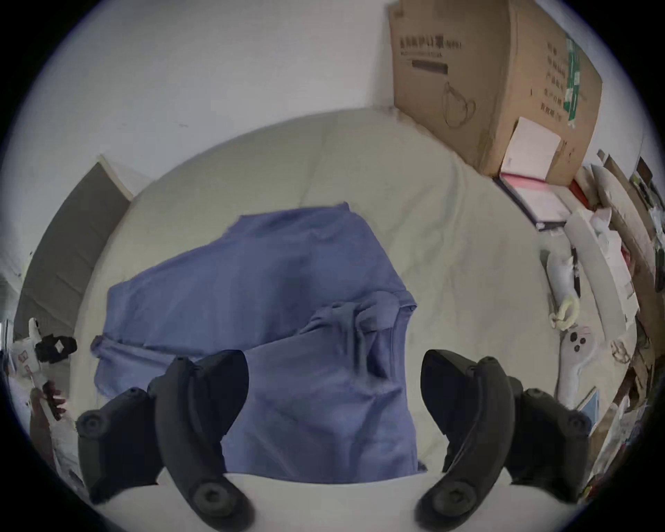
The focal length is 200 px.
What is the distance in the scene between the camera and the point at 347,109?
639mm

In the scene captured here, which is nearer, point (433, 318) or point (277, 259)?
point (433, 318)

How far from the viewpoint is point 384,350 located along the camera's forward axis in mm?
178

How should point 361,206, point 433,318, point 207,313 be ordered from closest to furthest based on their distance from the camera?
1. point 433,318
2. point 207,313
3. point 361,206

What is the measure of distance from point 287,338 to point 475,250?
0.884ft

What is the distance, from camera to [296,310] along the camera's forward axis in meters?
0.214

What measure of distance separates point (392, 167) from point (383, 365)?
0.354m

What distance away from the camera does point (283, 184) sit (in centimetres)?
36.6

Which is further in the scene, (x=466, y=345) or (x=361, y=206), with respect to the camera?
(x=361, y=206)

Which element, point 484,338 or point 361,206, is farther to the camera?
point 361,206

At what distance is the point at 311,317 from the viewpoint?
20.7 cm

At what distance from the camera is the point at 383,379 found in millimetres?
166

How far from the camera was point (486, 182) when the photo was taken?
1.004 ft

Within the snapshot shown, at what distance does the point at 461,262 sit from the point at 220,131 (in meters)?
0.982

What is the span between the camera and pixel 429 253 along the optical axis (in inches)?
9.38

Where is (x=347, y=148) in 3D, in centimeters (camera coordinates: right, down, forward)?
(3.6, -28.2, 41.6)

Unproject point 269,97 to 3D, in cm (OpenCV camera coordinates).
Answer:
(-25.3, -68.1, 57.2)

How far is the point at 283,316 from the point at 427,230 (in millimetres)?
224

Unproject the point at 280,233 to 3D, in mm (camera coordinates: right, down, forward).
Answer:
(-75, -47, 273)

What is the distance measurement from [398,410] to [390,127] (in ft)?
2.147

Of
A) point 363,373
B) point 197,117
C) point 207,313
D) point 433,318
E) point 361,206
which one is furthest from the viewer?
point 197,117

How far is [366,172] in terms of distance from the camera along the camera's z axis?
34.7 centimetres

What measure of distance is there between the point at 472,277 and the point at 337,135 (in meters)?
0.492
